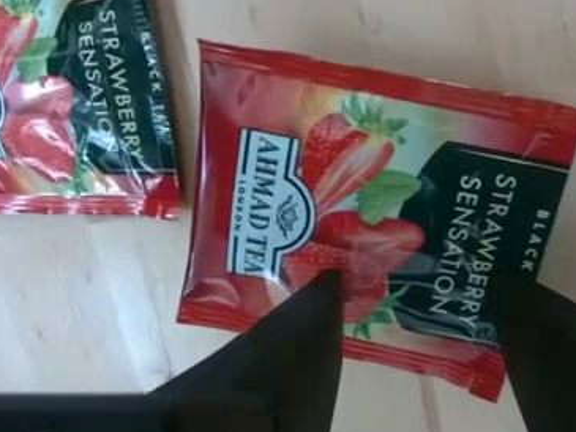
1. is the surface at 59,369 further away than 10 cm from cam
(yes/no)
Yes
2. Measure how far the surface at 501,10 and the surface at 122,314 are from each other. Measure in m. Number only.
0.108
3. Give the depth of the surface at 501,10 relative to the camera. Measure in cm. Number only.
7.5
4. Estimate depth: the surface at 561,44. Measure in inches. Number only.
2.9
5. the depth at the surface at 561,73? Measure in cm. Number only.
7.4
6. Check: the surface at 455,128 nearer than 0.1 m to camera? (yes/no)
Yes
